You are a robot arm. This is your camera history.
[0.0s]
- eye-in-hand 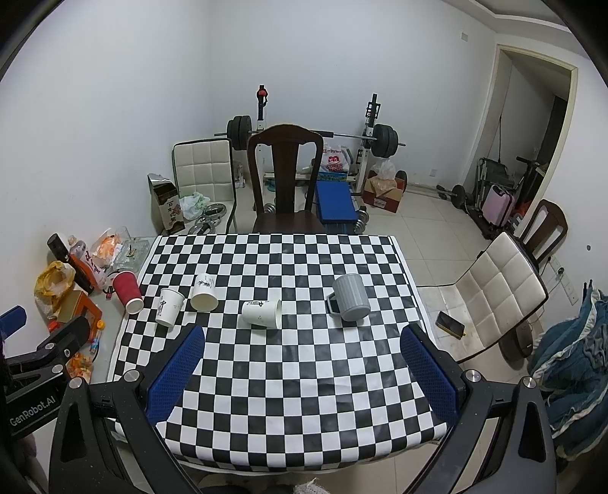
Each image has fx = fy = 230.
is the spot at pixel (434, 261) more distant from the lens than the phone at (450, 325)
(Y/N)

Y

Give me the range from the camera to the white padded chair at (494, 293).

The white padded chair at (494, 293) has a depth from the camera of 2.7 ft.

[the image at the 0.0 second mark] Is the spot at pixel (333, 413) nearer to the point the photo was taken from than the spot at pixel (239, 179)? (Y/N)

Y

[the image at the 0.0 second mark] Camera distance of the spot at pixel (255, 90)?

Judging by eye, the spot at pixel (255, 90) is 5.9 ft from the camera.

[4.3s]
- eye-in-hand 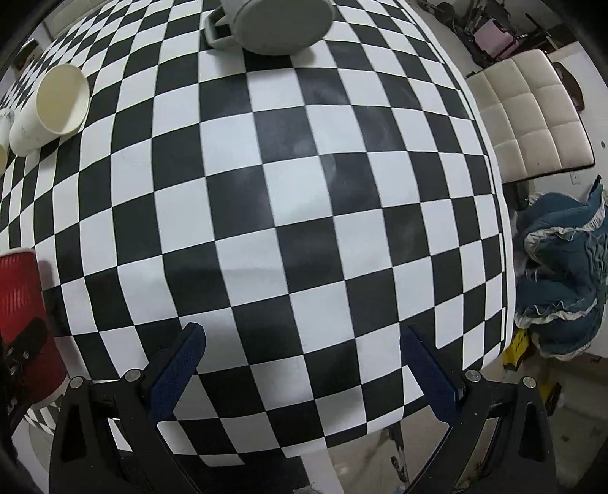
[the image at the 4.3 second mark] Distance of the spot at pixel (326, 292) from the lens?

Relative to the camera, the spot at pixel (326, 292) sits at a depth of 0.5 ft.

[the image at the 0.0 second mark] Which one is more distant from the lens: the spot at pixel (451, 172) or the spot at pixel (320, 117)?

Looking at the spot at pixel (451, 172) and the spot at pixel (320, 117), the one further back is the spot at pixel (451, 172).

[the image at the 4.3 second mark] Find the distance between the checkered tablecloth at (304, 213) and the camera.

The depth of the checkered tablecloth at (304, 213) is 0.5 ft.

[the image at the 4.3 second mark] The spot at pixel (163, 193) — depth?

The distance from the camera to the spot at pixel (163, 193) is 0.4 ft.

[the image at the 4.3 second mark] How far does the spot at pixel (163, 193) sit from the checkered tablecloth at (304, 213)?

The vector from the checkered tablecloth at (304, 213) to the spot at pixel (163, 193) has a length of 0.3 ft.

